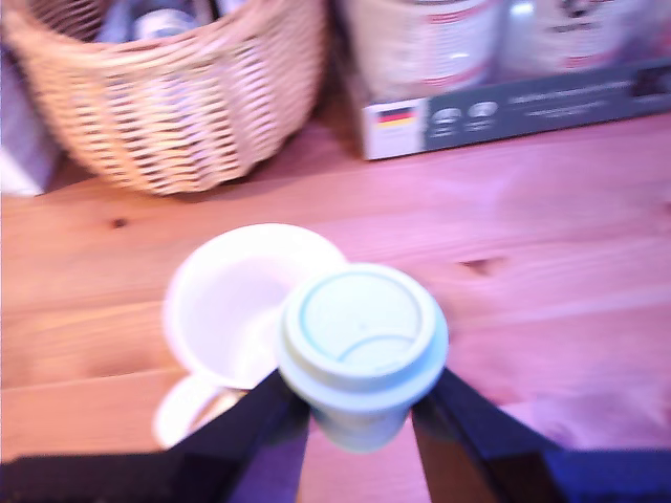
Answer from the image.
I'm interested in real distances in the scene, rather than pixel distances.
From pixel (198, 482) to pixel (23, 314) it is 0.303 metres.
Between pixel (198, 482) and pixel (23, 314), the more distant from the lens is pixel (23, 314).
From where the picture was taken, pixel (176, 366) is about 0.280 metres away.
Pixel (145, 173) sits 0.312 metres from the camera.
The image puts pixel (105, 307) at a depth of 0.305 metres.
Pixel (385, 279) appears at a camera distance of 0.102 metres.
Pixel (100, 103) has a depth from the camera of 0.272 metres.
